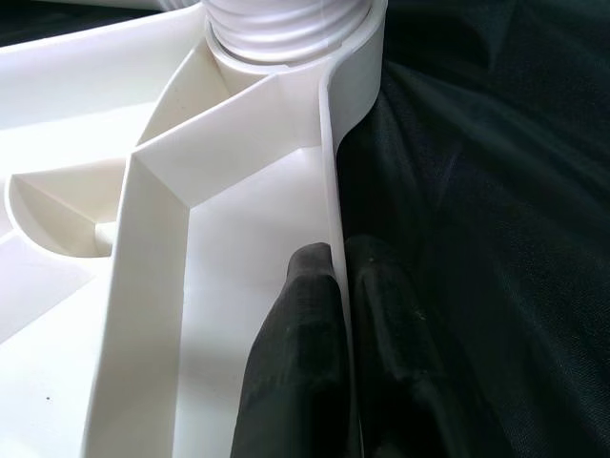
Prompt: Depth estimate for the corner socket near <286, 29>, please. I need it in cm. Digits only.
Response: 11.8

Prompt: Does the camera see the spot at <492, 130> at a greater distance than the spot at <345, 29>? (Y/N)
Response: Y

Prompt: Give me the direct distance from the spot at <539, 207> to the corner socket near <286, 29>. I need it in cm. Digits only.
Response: 10.7

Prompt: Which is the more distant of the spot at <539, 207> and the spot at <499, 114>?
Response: spot at <499, 114>

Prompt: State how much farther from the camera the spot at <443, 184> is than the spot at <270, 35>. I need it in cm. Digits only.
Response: 3.1

